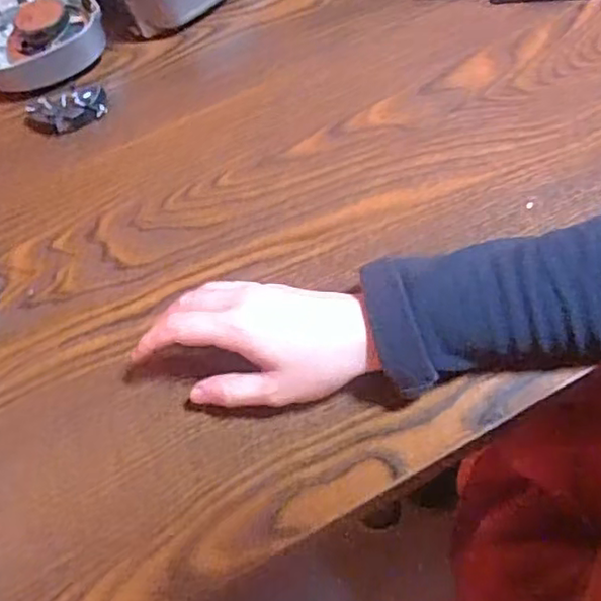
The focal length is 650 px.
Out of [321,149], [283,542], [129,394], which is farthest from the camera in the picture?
[321,149]

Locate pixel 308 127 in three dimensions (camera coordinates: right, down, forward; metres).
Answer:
(0.006, -0.136, 0.501)

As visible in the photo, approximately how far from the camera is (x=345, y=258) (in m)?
0.45

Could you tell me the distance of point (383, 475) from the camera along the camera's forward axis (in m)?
0.38

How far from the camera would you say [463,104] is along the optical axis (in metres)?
0.48

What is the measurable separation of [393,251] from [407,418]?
4.47 inches

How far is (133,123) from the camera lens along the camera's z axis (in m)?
0.53

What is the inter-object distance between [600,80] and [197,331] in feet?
1.17

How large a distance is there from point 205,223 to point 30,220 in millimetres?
132

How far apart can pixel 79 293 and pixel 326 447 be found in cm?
20.0

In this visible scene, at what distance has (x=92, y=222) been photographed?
1.594 feet

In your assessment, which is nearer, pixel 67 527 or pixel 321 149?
pixel 67 527

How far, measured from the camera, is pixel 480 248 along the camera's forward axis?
0.39m

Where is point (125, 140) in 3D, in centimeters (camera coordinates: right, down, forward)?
(-13.9, -12.9, 52.1)

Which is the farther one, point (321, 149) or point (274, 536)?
point (321, 149)

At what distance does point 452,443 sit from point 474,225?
0.486 feet

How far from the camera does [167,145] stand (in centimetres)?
51.2

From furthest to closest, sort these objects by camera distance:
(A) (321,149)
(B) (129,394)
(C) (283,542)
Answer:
1. (A) (321,149)
2. (B) (129,394)
3. (C) (283,542)

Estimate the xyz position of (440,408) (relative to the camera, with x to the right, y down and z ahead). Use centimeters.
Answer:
(8.3, 6.1, 39.0)

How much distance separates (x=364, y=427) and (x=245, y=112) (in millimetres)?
270

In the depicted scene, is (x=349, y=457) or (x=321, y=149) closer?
(x=349, y=457)

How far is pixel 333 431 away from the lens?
1.291 ft

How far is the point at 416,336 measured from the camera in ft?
1.23
